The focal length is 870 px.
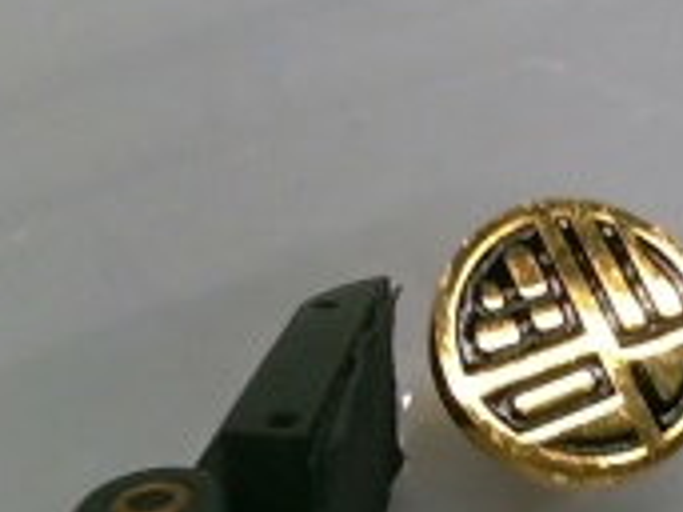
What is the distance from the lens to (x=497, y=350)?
0.093 meters

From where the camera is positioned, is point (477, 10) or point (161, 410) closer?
point (161, 410)

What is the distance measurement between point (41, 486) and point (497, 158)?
3.29 inches

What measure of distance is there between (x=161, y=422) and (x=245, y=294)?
0.072ft

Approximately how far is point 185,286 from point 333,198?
0.026m

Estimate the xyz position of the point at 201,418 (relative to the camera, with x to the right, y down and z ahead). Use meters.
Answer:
(-0.019, 0.023, 0.127)

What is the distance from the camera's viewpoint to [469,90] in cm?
15.1

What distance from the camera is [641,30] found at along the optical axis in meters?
0.157

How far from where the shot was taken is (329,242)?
13.9 cm

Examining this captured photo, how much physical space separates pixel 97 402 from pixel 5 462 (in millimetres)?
13

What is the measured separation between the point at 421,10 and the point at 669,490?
0.306 ft

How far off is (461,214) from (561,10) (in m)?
0.048

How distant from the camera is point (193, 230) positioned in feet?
0.459

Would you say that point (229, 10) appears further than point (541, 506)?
Yes

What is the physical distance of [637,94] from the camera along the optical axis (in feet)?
0.494

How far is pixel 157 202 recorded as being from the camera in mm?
142

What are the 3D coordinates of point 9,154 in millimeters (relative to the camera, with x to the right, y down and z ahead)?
(-49, -15, 146)

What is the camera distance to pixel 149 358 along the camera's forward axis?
0.132 metres

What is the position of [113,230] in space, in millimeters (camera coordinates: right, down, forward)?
(-33, -4, 140)

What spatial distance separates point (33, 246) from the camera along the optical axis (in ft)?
0.457
